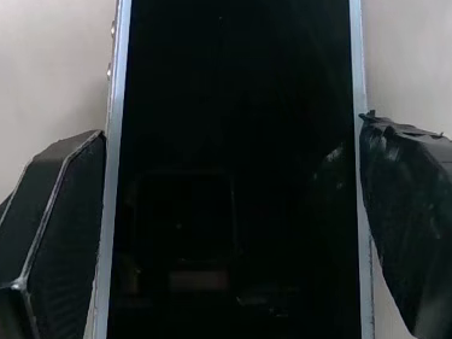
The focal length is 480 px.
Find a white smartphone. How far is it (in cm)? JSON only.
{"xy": [233, 281], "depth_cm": 9.2}
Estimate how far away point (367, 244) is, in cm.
9.5
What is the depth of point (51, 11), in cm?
12.6
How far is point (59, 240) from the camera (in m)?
0.069
